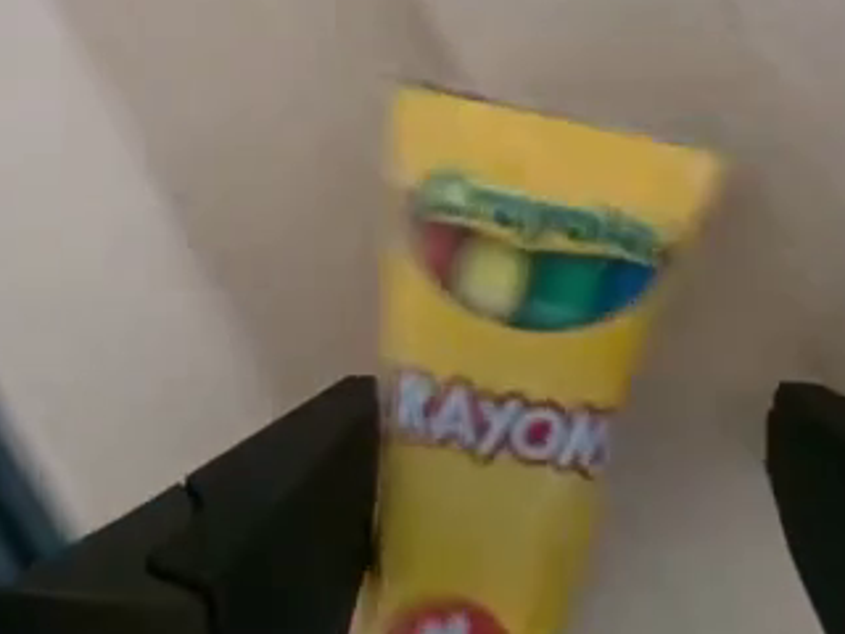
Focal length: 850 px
The off-center distance of the yellow crayon box at (524,405) from the gripper centerline is 0.007 meters left.
Looking through the wrist camera, the vertical separation between the gripper's forward line and the yellow crayon box at (524,405) is 0.009 meters up.
The estimated depth of the yellow crayon box at (524,405) from the camera is 0.091 meters.
